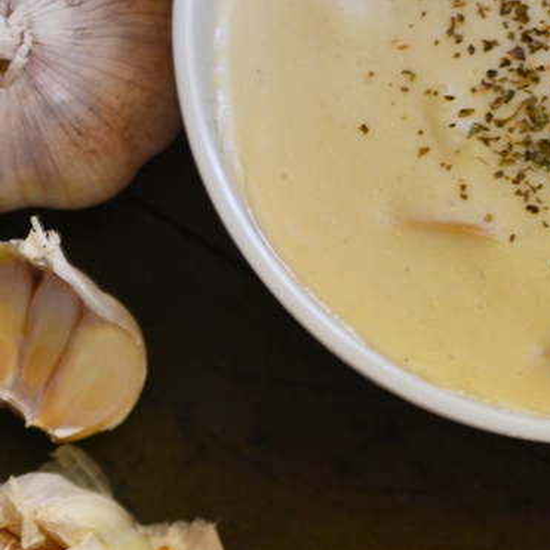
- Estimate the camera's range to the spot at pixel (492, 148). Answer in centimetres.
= 27.7
